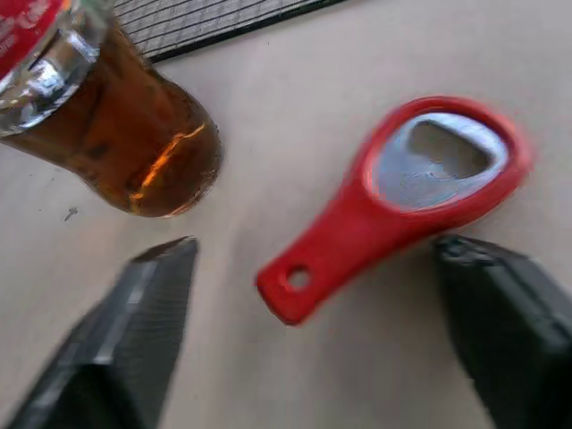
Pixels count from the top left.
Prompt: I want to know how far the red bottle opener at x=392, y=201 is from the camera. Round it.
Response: 10 cm.

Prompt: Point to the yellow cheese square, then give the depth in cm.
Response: There isn't a yellow cheese square in this view.

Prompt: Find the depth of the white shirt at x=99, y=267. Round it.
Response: There isn't a white shirt in this view.

